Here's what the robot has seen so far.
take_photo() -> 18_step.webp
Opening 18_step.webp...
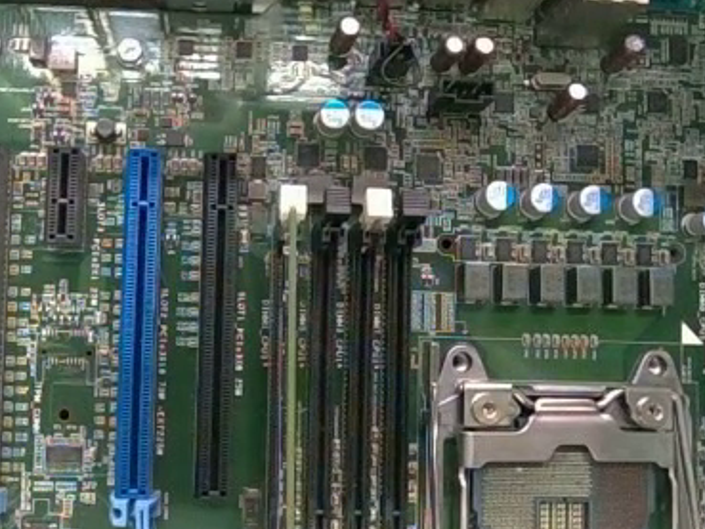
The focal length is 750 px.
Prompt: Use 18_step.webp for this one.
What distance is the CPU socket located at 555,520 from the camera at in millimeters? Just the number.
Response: 208

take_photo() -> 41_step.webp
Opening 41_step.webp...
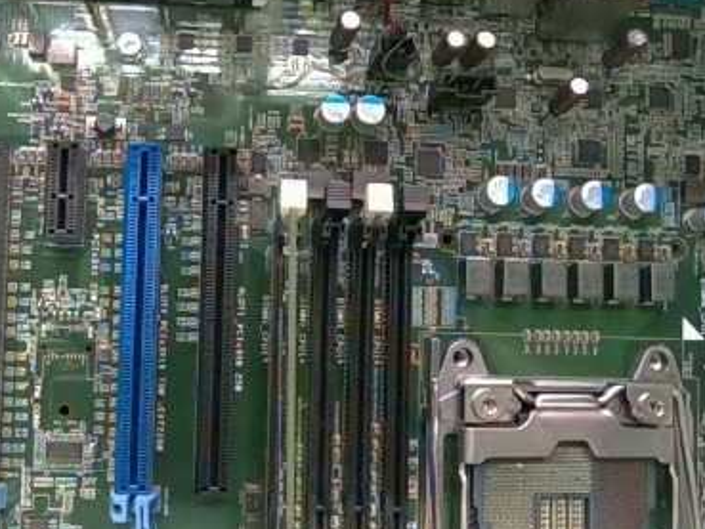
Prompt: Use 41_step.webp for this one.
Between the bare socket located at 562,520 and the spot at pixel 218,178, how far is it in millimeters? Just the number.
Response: 131

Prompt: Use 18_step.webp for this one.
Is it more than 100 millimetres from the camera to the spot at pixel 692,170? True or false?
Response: True.

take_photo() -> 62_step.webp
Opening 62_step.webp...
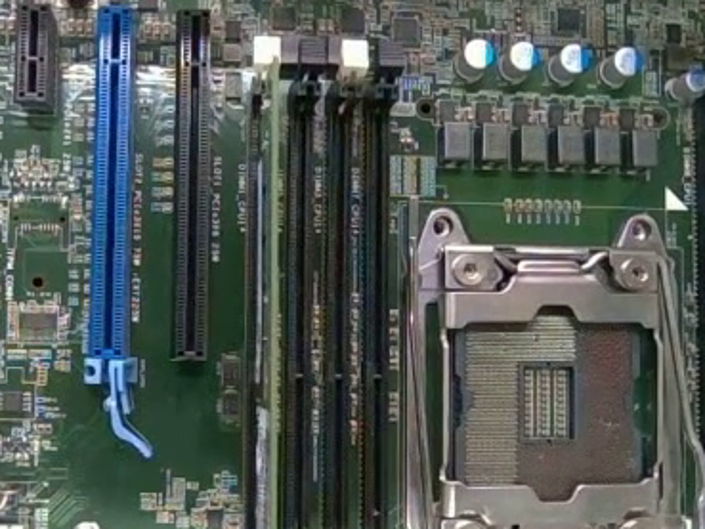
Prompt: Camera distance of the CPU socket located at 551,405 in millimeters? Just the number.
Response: 208

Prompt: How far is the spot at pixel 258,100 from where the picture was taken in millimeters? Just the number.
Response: 198

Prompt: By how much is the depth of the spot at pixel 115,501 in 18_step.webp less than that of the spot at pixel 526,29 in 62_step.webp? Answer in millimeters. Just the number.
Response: 41

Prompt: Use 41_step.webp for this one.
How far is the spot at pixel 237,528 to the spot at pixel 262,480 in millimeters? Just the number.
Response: 14

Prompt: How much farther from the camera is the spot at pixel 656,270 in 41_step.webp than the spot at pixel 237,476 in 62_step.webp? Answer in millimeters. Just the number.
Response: 31

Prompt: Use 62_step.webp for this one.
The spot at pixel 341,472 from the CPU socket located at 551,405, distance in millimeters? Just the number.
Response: 60

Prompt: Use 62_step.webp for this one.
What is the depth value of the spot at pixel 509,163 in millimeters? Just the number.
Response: 215

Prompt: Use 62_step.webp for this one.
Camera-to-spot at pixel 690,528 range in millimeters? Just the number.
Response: 209

